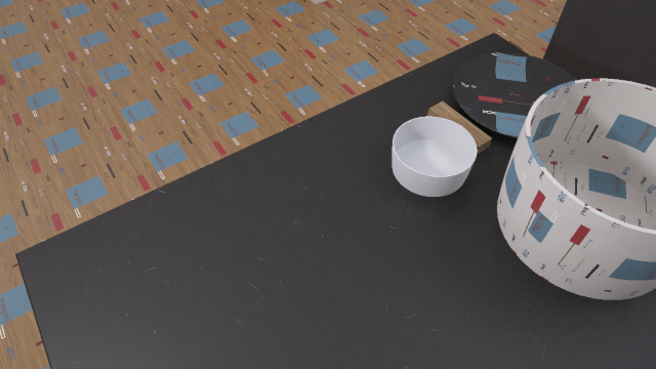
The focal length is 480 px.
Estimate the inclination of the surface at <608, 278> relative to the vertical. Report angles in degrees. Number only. 3
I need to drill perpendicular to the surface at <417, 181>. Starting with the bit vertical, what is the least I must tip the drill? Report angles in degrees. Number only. 86
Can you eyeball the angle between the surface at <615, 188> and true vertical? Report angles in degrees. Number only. 90
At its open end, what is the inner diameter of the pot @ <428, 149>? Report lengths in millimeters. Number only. 101
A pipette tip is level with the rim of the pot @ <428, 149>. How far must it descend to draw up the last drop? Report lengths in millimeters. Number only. 38
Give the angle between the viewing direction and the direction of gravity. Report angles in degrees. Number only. 39
